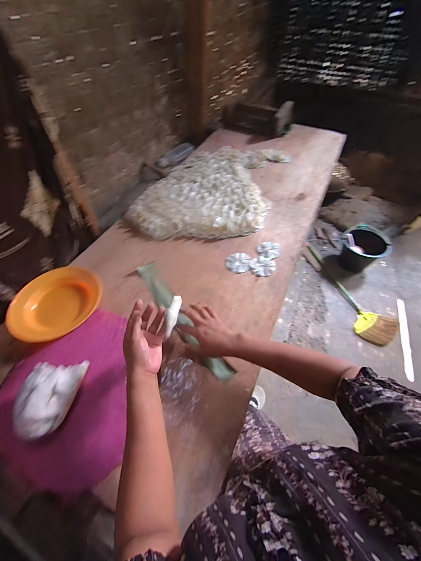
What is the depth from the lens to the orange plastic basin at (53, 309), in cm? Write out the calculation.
Opposite edges: (12, 336), (95, 275)
True span across the view: about 28.1 cm
Apparent span = sqrt((95 - 12)^2 + (336 - 275)^2) = 103 px
Focal length: about 220 px
Distance from the camera = focal length * true span / apparent span = 220 * 28.1 / 103 = 60.0 cm
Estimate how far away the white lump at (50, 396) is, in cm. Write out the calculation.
Opposite edges: (88, 361), (18, 437)
True span across the view: about 20.8 cm
Apparent span = sqrt((88 - 18)^2 + (437 - 361)^2) = 103 px
Distance from the camera = focal length * true span / apparent span = 220 * 20.8 / 103 = 44.4 cm
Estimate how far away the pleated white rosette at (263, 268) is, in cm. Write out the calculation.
Opposite edges: (249, 266), (276, 266)
True span across the view: about 8.5 cm
Apparent span = 276 - 249 = 27 px
Distance from the camera = focal length * true span / apparent span = 220 * 8.5 / 27 = 69.3 cm
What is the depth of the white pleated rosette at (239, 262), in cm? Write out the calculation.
Opposite edges: (224, 263), (250, 263)
True span across the view: about 8.4 cm
Apparent span = 250 - 224 = 26 px
Distance from the camera = focal length * true span / apparent span = 220 * 8.4 / 26 = 71.1 cm
